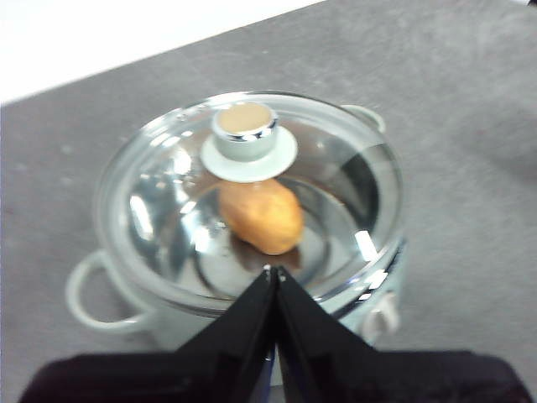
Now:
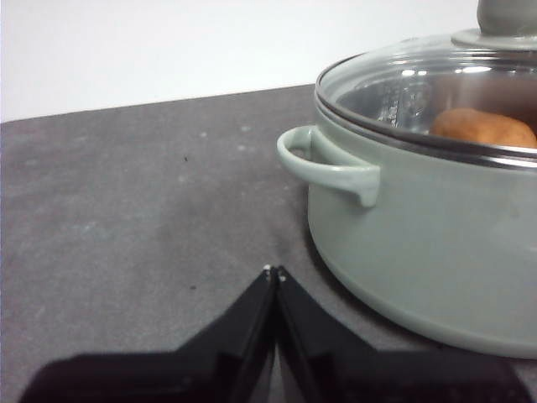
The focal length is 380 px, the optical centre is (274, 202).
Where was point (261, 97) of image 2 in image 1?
[84, 98]
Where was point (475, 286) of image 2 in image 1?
hidden
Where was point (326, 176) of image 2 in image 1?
[110, 329]
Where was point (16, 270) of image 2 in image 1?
out of view
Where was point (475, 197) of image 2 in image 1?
hidden
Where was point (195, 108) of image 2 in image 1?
[11, 127]
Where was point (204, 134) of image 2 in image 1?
[27, 169]
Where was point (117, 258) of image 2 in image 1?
out of view
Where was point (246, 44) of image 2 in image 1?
[49, 40]
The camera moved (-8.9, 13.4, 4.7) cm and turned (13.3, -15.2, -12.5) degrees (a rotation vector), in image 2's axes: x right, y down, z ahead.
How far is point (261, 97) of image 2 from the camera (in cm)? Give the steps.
Match in image 1: (84, 98)
Lens distortion: small
Corrected for the turn = (84, 98) rotated by (-13.3, 15.2, 12.5) degrees = (216, 170)
Shift in y = 170 − 97 = 73 px
Pixels from centre = 170 − 202 = -32 px
Depth = (focal length × move down − pixels from centre × move ahead) / shift = (380 × 13.4 − (-32) × 4.7) / 73 = (5092 − (-150.4)) / 73 = 5242.4 / 73 = 71.8 cm
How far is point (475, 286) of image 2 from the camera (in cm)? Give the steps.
Match in image 1: hidden, so can't triangulate
Depth ≈ 19.0 cm
